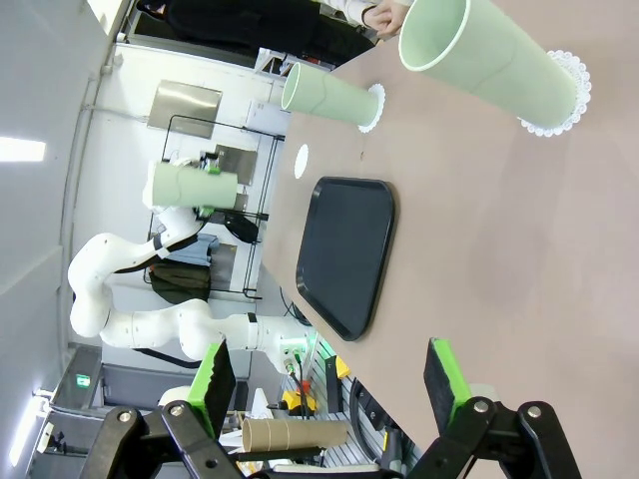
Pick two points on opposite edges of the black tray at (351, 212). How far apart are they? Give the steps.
Actual size ≈ 26.6 cm
Edge pixels: (328, 324), (358, 178)
Size in pixels = √((358 - 328)² + (324 - 178)²) = 149 px
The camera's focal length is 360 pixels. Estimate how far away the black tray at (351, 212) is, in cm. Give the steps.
Depth = focal length × actual size / size in pixels = 360 × 26.6 / 149 = 64.3 cm
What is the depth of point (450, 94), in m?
0.43
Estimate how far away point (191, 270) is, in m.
4.06
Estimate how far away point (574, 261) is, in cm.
25.4
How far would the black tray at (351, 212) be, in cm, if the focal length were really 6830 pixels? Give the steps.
Depth = focal length × actual size / size in pixels = 6830 × 26.6 / 149 = 1219.3 cm
